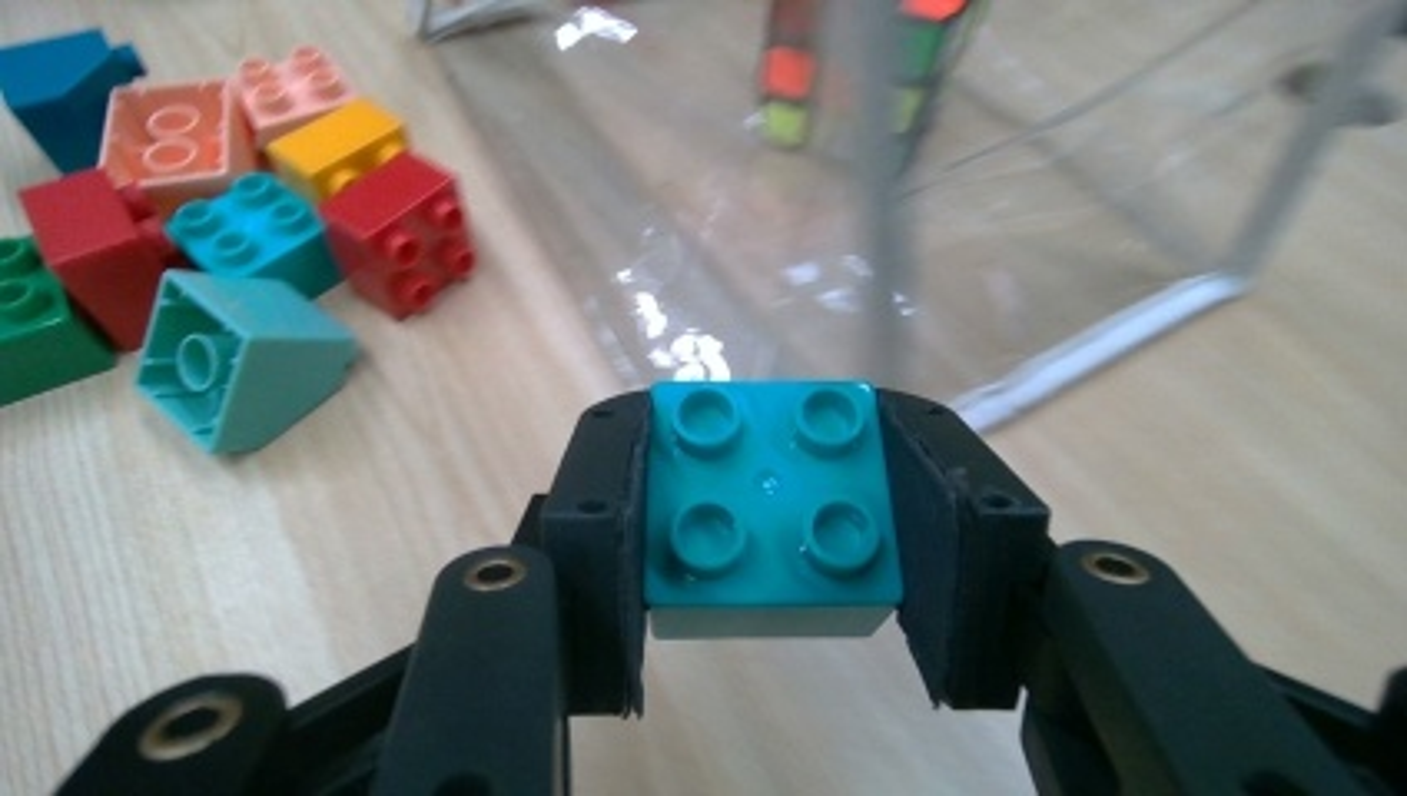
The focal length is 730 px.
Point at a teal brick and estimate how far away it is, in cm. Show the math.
Location: (771, 499)
Edges: (769, 383), (774, 635)
Size in the image = sqrt((774 - 769)**2 + (635 - 383)**2) = 252 px
Real size ~ 3.4 cm
Depth = focal length * real size / size in the image = 730 * 3.4 / 252 = 9.8 cm
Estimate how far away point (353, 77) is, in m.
0.267
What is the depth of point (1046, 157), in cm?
27.0
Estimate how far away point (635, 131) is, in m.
0.260
